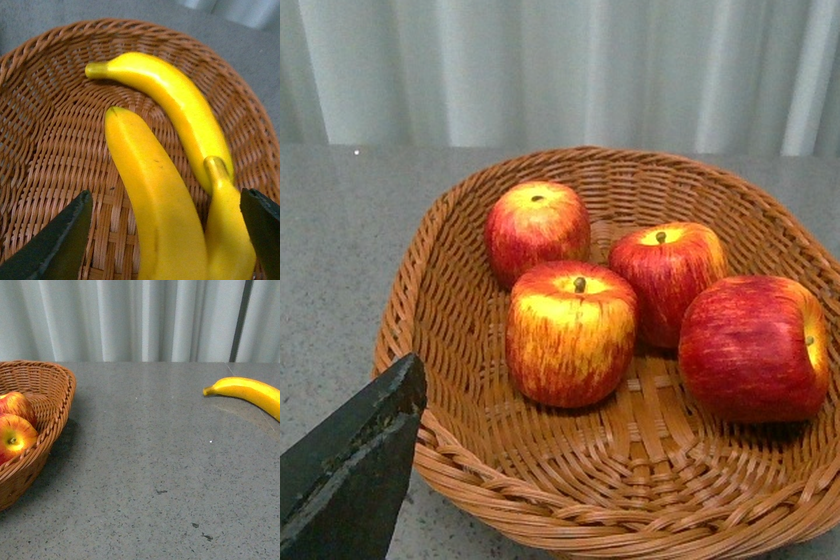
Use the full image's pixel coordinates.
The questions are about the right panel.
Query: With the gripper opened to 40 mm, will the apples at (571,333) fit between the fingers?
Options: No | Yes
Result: No
